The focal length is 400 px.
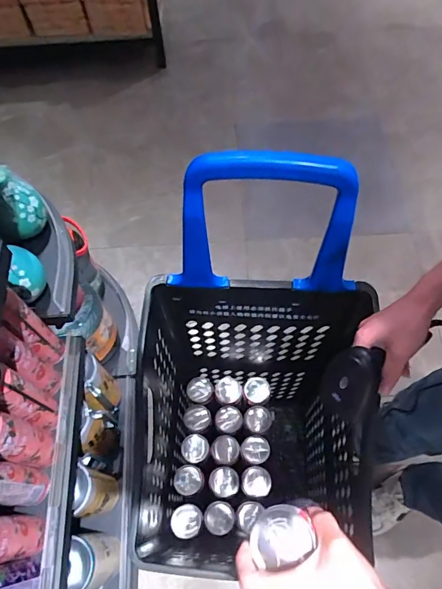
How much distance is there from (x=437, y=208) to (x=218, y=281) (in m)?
1.33

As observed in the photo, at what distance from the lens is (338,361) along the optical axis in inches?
18.62

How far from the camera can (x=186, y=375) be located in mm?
944

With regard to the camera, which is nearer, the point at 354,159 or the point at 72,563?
the point at 72,563

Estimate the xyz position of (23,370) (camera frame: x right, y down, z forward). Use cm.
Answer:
(-33.1, 12.8, 66.5)

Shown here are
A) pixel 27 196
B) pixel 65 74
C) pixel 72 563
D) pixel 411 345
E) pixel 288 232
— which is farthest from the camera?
pixel 65 74

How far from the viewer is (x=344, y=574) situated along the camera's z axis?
31.0 cm

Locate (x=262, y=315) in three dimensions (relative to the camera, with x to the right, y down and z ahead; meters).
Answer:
(0.078, 0.042, 0.743)

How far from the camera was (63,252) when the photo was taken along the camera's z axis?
2.869 ft

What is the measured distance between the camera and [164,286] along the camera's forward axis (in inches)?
27.12

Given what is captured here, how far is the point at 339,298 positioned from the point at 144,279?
3.182ft

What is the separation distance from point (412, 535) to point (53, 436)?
970mm

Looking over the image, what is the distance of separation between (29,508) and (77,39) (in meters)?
2.06

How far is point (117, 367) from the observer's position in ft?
3.73

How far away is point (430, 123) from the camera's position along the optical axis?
1.76m

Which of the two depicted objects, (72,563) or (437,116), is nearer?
(72,563)

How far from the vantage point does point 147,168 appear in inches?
67.62

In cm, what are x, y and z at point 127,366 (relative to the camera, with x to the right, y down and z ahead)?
(-26.9, 21.0, 114.0)

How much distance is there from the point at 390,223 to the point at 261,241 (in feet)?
1.77

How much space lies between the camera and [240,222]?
4.611 ft

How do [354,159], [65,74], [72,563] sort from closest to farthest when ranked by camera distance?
[72,563], [354,159], [65,74]

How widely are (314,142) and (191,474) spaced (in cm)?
138.8

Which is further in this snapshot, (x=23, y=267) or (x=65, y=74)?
(x=65, y=74)
